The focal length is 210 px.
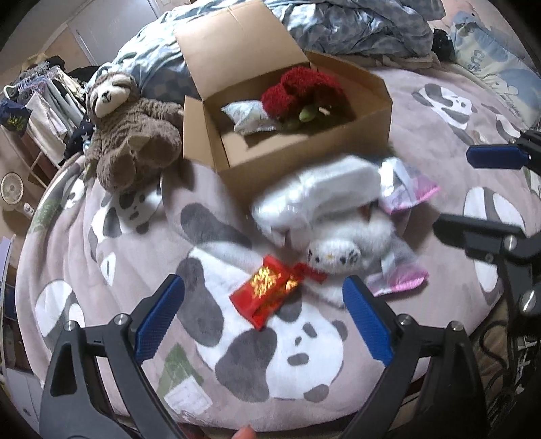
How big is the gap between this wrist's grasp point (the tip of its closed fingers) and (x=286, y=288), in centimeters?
10.5

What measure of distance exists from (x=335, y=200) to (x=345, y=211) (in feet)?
0.068

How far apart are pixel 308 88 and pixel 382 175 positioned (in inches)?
6.02

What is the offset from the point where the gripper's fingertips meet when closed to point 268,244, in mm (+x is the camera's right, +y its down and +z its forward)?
(6, 0, 126)

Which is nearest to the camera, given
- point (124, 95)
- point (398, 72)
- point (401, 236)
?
point (401, 236)

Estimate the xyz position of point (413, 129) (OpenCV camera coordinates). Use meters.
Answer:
(0.284, -0.166, 0.294)

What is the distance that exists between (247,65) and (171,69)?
16.3 centimetres

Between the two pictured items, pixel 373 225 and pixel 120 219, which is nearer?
pixel 373 225

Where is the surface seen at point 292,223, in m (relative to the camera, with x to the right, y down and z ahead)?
(0.028, 0.007, 0.201)

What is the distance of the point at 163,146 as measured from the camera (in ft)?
0.915

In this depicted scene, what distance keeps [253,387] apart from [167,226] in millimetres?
258

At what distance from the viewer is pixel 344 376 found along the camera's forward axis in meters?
0.164

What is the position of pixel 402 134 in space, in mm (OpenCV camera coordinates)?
(245, -145, 289)

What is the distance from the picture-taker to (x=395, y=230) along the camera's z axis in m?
0.198

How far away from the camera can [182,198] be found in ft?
0.959

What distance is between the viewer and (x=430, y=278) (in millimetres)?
187

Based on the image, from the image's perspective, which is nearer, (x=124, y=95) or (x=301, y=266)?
(x=301, y=266)

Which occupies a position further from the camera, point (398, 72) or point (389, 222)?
point (398, 72)

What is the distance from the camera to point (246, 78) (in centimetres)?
33.6

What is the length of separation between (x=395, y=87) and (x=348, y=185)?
0.441 metres

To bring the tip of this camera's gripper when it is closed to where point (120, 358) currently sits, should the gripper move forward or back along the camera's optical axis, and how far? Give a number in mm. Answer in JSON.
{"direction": "back", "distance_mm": 86}

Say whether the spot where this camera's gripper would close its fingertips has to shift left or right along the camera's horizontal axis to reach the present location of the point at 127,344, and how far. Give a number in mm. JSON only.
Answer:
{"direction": "left", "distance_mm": 50}

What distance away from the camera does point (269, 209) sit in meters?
0.191

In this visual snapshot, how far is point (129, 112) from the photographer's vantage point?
299 millimetres

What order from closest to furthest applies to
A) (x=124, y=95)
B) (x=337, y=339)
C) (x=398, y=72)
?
(x=337, y=339), (x=124, y=95), (x=398, y=72)

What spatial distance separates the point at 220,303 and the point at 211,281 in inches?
1.22

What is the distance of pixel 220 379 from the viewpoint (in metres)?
0.182
